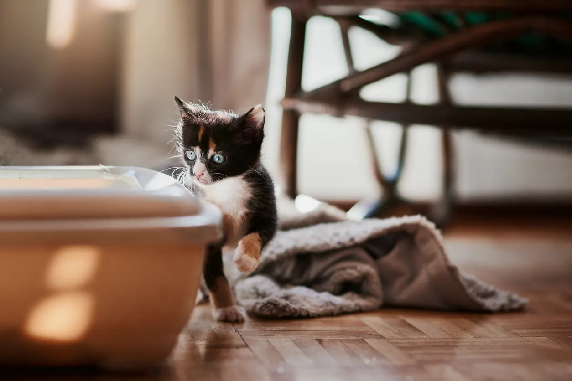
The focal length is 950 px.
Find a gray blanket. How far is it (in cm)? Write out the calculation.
Location: (358, 270)
Edges: (227, 263), (525, 299)
Size in the image = √((525 − 227)² + (299 − 263)²) = 300 px
Actual size ≈ 24.0 cm
Depth = focal length × actual size / size in the image = 950 × 24.0 / 300 = 76.0 cm
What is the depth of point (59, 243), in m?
0.533
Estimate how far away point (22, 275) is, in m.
0.541
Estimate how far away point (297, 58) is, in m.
0.933
